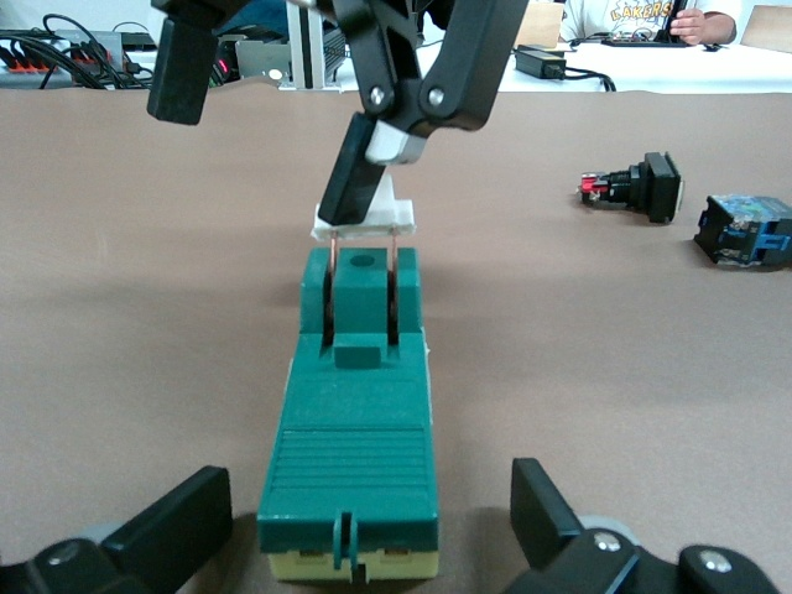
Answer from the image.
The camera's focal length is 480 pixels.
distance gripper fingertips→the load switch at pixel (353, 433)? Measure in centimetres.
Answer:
4.1 centimetres
